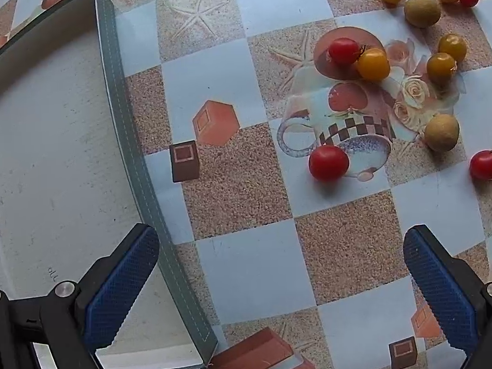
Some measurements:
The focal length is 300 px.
The width across the small red tomato at 329,162 works out to 24 mm.
The camera is separated from the red cherry tomato at 484,164 by 166 mm.
From the red cherry tomato at 484,164 to the small red tomato at 329,162 it is 110 mm.
